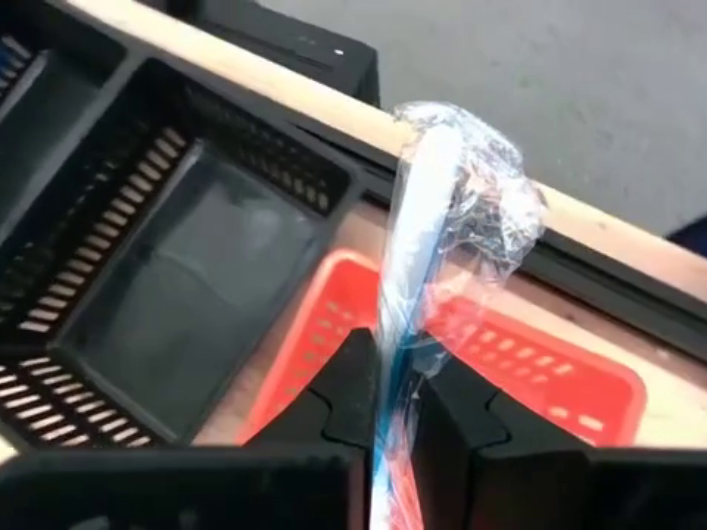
From the lens, the surface at (538, 252) is about 0.201 metres away.
The surface at (609, 170) has a depth from the camera of 1.051 metres.
The z-distance from the camera to the surface at (586, 358) is 0.154 metres.
In this image, the depth of the surface at (519, 417) is roughly 0.066 metres.
